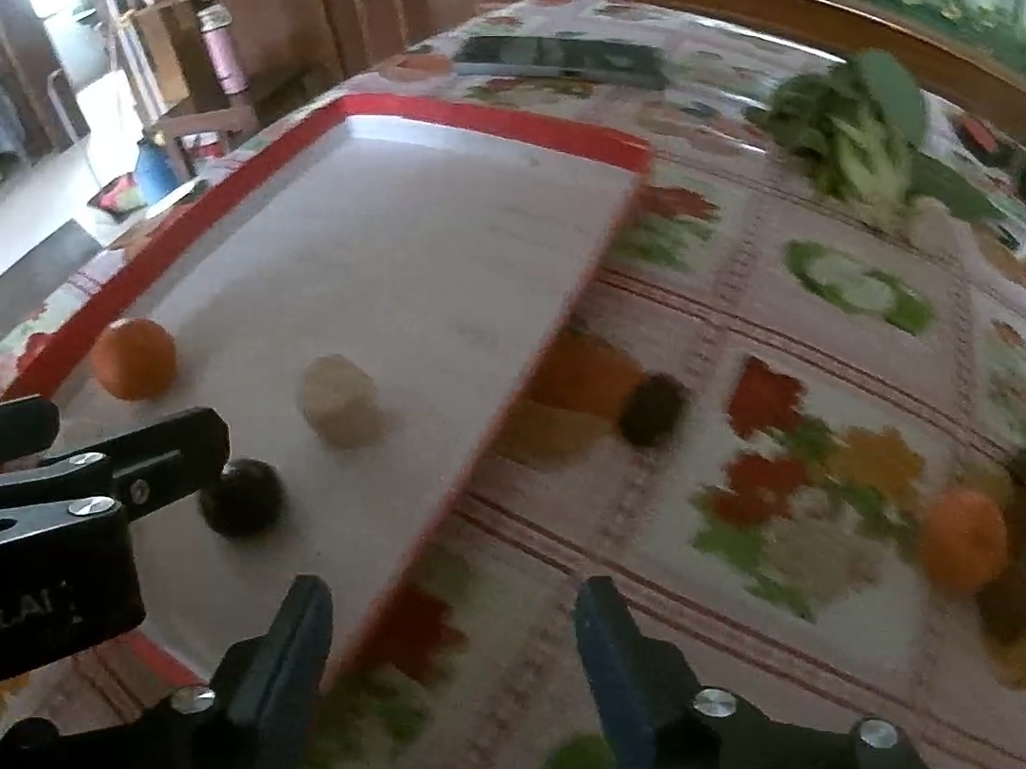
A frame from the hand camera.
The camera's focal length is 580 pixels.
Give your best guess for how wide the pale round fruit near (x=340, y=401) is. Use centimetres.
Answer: 2.5 cm
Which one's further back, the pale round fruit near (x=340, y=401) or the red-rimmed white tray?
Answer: the red-rimmed white tray
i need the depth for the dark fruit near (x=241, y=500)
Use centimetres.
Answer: 17.2 cm
